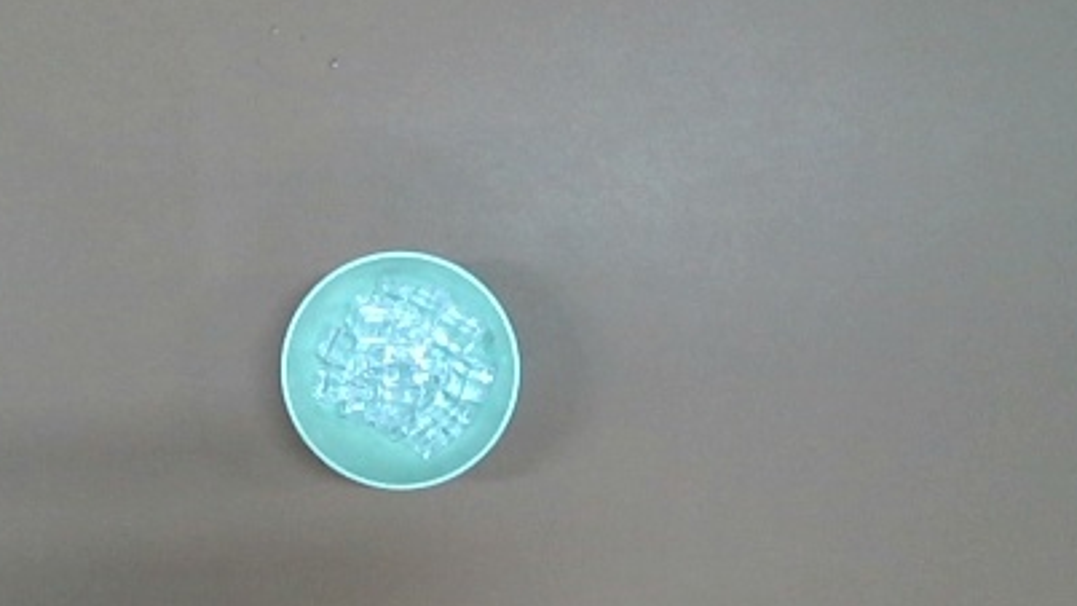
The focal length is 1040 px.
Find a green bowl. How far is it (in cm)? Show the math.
Position in the image: (368, 457)
Edge pixels: (282, 371), (518, 371)
Size in pixels = 518 - 282 = 236 px
Actual size ~ 13.5 cm
Distance from the camera = focal length * actual size / size in pixels = 1040 * 13.5 / 236 = 59.5 cm
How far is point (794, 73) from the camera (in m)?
0.614
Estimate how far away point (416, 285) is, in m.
0.609
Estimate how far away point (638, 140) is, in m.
0.619
